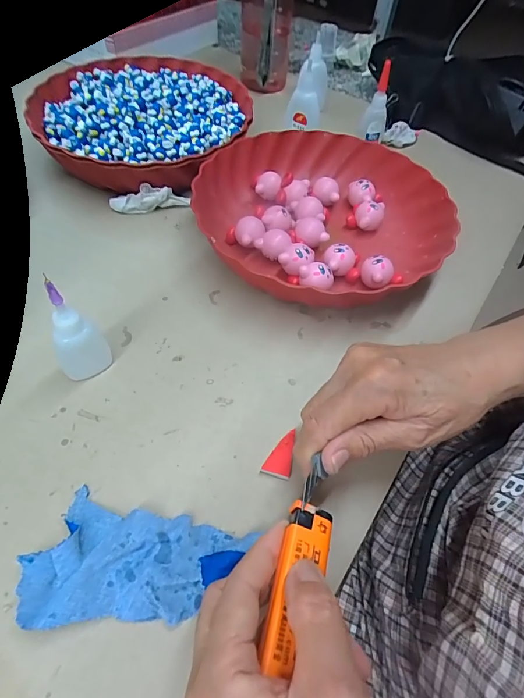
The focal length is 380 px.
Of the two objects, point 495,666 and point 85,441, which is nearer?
point 495,666

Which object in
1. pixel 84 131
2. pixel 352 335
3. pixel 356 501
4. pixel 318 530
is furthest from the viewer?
pixel 84 131

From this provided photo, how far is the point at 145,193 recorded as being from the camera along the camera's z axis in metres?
0.39

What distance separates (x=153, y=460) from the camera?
25.5cm

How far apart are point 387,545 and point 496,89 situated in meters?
0.55

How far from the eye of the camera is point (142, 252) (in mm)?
375

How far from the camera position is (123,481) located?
0.24 meters

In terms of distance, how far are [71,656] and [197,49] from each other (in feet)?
2.95

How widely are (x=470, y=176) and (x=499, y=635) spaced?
521 mm

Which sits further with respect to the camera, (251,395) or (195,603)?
(251,395)

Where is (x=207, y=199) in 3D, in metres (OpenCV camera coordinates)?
(-0.054, -0.149, 0.379)

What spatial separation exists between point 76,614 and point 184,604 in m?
0.06

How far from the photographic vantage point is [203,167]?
376 millimetres

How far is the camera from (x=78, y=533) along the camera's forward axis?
21.8 cm

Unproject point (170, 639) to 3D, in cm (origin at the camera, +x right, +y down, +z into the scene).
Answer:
(-4.8, 15.3, 20.0)

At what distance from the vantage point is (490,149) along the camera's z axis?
1.684 feet

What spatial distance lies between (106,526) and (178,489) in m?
0.05

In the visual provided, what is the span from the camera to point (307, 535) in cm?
18.9

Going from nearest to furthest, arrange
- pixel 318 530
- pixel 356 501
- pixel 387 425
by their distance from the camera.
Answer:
pixel 318 530, pixel 387 425, pixel 356 501

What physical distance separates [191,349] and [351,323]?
14.1 cm

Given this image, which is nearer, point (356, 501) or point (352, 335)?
point (356, 501)

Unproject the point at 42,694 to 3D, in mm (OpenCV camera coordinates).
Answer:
(-107, 170, 186)

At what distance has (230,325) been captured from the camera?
325mm
